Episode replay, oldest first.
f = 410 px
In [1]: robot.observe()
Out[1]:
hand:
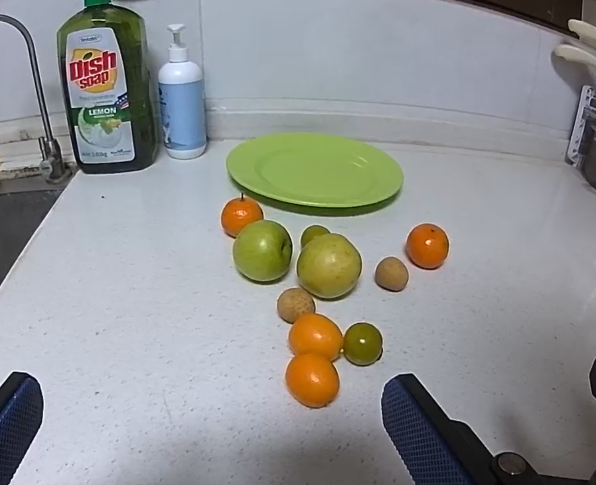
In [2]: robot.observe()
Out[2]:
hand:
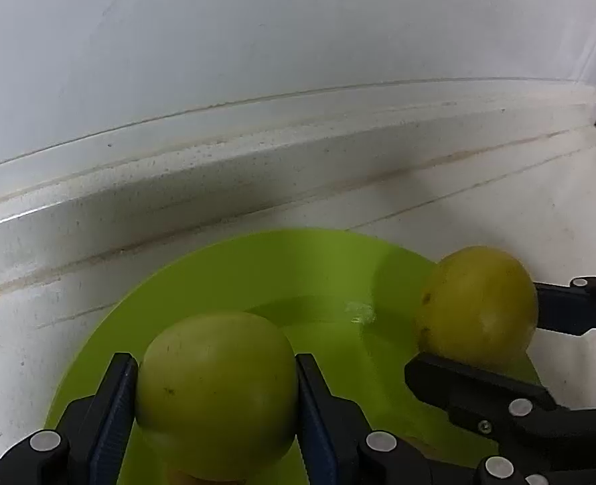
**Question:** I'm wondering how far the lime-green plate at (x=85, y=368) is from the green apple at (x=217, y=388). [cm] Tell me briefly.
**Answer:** Straight line: 7.5cm.

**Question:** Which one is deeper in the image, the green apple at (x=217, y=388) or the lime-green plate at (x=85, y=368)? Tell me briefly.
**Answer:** The farther one is the lime-green plate.

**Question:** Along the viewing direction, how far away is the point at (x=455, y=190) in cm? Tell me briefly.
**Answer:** Around 28.0cm.

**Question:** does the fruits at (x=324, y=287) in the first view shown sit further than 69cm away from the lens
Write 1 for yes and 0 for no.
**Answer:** 0

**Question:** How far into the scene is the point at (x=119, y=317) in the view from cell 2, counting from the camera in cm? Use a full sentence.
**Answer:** The point at (x=119, y=317) in the view from cell 2 sits about 15.0cm away.

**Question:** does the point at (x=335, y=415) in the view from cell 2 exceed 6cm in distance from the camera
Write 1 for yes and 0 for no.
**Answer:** 1

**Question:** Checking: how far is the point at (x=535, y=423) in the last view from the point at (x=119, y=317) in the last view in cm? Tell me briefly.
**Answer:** That's roughly 15.0cm.

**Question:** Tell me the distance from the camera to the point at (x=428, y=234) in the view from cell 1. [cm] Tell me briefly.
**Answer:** 37.1cm.

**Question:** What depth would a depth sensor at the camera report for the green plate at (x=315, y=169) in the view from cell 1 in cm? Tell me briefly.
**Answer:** I'd say 53.4cm.

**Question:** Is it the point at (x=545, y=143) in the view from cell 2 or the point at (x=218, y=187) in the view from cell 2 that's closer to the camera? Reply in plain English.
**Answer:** Should be the point at (x=218, y=187) in the view from cell 2.

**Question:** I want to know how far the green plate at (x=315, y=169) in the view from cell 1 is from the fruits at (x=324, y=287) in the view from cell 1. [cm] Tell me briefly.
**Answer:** My estimate is 25.3cm.

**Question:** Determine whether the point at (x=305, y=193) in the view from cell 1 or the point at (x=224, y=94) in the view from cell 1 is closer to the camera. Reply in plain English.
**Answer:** Looks like the point at (x=305, y=193) in the view from cell 1.

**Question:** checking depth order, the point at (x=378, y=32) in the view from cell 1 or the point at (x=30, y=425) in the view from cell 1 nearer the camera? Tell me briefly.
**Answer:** The point at (x=30, y=425) in the view from cell 1.

